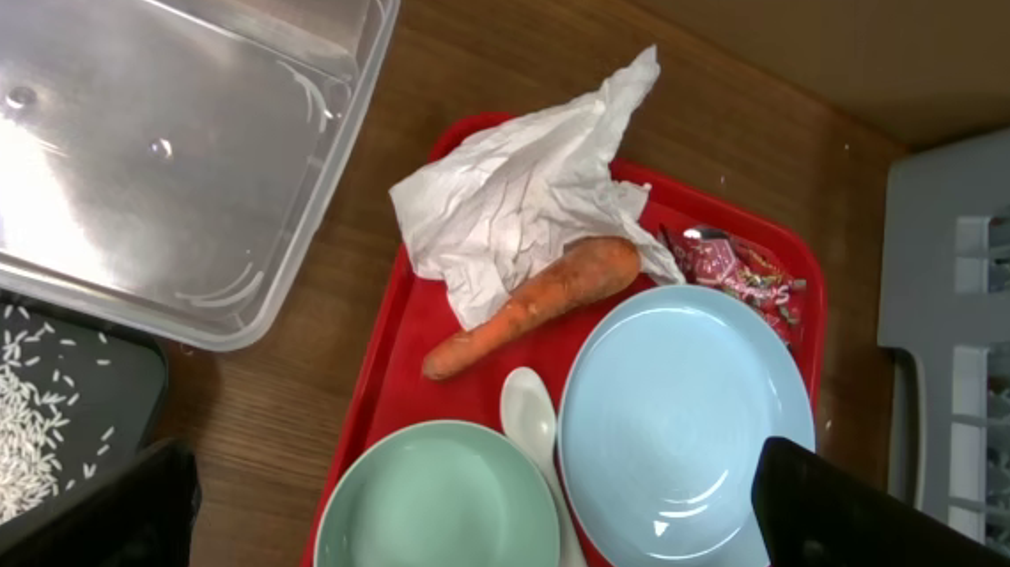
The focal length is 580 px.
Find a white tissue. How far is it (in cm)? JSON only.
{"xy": [521, 194], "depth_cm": 34.1}
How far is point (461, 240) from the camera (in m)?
0.33
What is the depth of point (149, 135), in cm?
31.1
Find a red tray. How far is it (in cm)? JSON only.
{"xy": [399, 399], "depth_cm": 32.4}
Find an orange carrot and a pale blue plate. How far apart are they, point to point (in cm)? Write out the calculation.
Orange carrot: at (592, 271), depth ≈ 33.4 cm
Pale blue plate: at (686, 388), depth ≈ 37.6 cm
Gap in the image plane ≈ 10.4 cm
Depth gap = 37.6 - 33.4 = 4.2 cm
Distance = sqrt(gap in the image plane^2 + depth gap^2) = sqrt(10.4^2 + 4.2^2) = 11.2 cm
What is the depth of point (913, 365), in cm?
40.9
